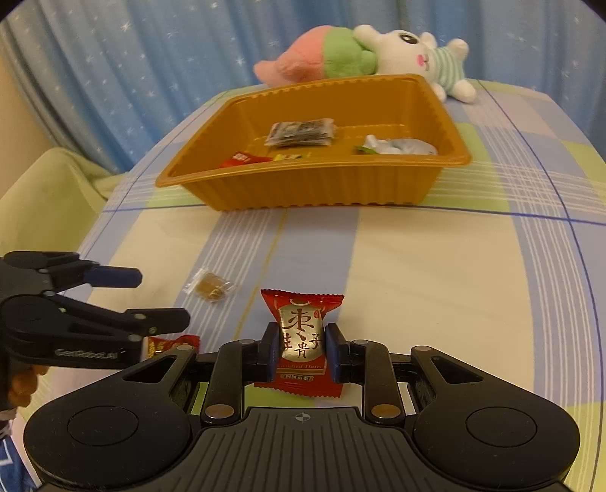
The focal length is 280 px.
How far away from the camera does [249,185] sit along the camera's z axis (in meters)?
0.240

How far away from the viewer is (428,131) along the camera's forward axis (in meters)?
0.239

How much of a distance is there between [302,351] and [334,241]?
12.5cm

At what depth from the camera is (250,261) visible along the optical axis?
24.8 centimetres

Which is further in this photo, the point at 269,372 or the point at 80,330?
the point at 80,330

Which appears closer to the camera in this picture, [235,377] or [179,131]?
[235,377]

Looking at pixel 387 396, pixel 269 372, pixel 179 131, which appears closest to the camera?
pixel 387 396

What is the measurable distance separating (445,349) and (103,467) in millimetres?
186

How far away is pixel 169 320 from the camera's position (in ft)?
0.577

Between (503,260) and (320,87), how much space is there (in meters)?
0.294

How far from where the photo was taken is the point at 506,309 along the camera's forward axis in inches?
6.47

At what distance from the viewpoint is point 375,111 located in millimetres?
321

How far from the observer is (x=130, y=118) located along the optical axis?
0.831 m

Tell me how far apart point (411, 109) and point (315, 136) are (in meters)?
0.128

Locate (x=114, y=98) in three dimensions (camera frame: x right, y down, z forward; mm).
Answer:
(-699, -610, 748)

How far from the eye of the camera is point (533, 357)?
0.451ft

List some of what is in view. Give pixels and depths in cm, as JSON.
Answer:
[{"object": "red date candy", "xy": [302, 333], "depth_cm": 13.8}, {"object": "plaid cloth", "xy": [436, 273], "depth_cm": 19.8}, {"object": "orange tray", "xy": [318, 186], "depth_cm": 23.2}, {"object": "blue curtain", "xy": [152, 57], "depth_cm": 58.5}]

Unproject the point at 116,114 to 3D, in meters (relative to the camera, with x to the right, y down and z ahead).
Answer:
(-0.710, -0.567, 0.804)
